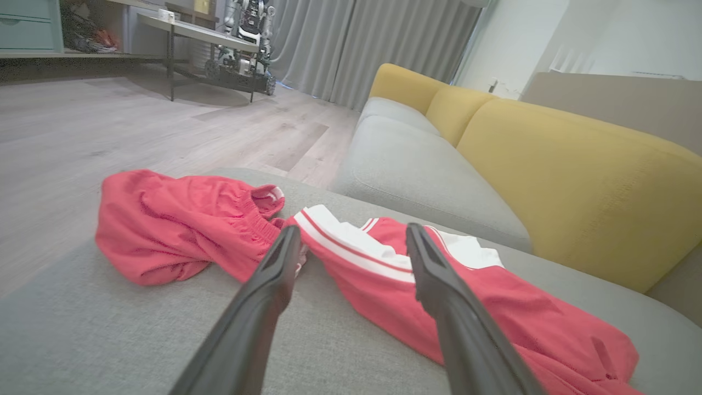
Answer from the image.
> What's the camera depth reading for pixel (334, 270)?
Close to 10.8 inches.
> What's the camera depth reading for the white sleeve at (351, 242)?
Close to 11.0 inches.
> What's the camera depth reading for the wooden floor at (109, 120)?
Close to 51.1 inches.
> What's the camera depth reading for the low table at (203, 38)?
Close to 67.3 inches.
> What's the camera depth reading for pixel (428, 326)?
Close to 9.4 inches.
